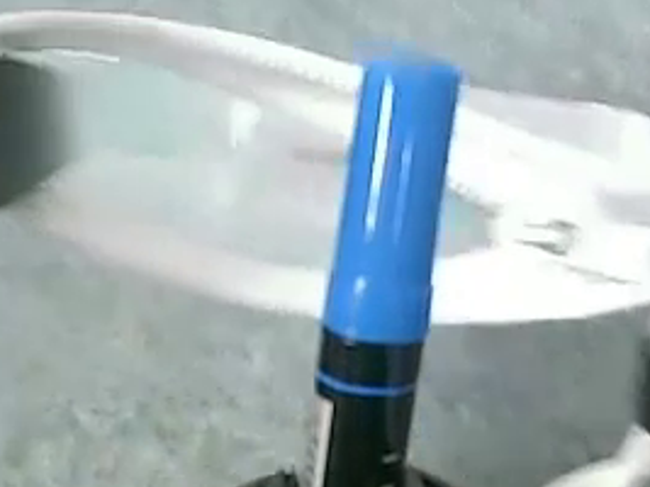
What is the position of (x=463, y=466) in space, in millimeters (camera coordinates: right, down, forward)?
(39, 64, 308)

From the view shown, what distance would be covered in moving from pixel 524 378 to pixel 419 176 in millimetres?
212

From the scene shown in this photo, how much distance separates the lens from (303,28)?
17.68 inches

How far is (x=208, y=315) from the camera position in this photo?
0.365 meters

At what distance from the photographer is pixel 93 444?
1.129 ft

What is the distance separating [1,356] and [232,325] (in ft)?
0.269

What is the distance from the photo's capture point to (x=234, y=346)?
1.158 ft

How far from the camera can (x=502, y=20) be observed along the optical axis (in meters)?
0.417

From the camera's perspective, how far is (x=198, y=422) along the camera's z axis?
339 mm

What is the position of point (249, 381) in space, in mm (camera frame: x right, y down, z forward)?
(-24, 43, 343)

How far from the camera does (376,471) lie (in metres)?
0.120

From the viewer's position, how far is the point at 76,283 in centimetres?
39.3

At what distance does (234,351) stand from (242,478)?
4.6 cm

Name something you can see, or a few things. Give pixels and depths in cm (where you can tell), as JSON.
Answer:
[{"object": "pouch", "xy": [273, 183]}, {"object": "blue-capped marker", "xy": [373, 283], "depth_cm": 11.8}]

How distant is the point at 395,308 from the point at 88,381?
0.854ft
